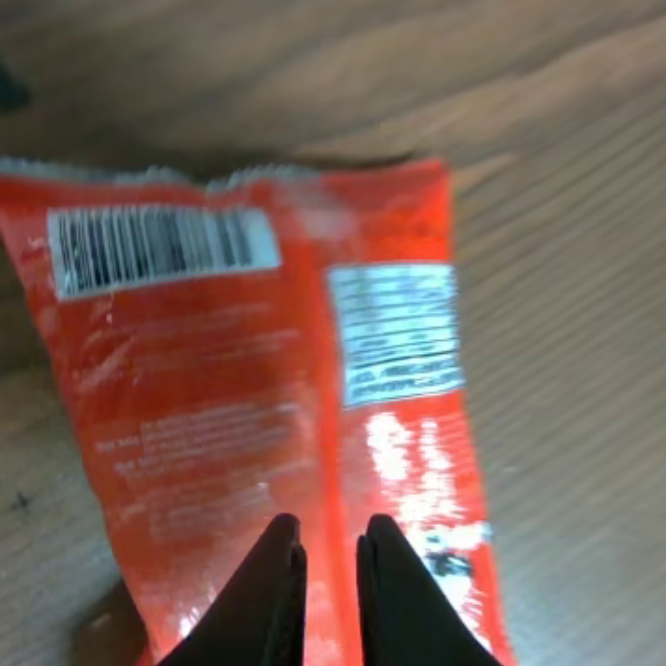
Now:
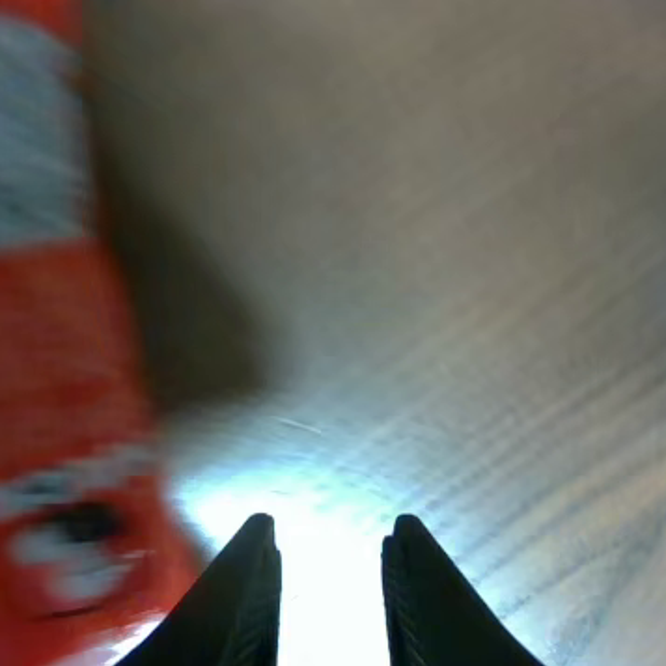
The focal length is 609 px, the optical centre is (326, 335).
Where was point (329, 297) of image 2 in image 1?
[562, 438]
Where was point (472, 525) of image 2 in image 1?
[661, 617]
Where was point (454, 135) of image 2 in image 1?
[647, 327]
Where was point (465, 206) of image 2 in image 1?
[654, 375]
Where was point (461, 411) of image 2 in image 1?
[652, 525]
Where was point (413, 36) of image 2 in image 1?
[620, 263]
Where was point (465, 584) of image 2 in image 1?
on the gripper
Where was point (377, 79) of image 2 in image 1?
[597, 292]
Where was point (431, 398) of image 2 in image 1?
[631, 514]
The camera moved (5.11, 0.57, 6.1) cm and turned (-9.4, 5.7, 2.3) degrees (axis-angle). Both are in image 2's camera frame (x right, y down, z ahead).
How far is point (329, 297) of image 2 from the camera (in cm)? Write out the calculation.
In image 1: (562, 438)
Lens distortion: small
With the camera's turn undone = (562, 438) rotated by (9.4, -5.7, -2.3) degrees = (494, 327)
Parallax in x = 494 - 329 = 165 px
Pixels from centre = 494 - 326 = 168 px
Depth = (focal length × move right - pixels from centre × move ahead) / parallax = (609 × 5.11 - 168 × 6.1) / 165 = (3111.99 - 1024.8) / 165 = 2087.19 / 165 = 12.6 cm
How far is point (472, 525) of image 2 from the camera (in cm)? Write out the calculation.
In image 1: (661, 617)
Lens distortion: small
With the camera's turn undone = (661, 617) rotated by (9.4, -5.7, -2.3) degrees = (578, 483)
Parallax in x = 578 - 472 = 106 px
Pixels from centre = 578 - 326 = 252 px
Depth = (focal length × move right - pixels from centre × move ahead) / parallax = (609 × 5.11 - 252 × 6.1) / 106 = (3111.99 - 1537.2) / 106 = 1574.79 / 106 = 14.9 cm
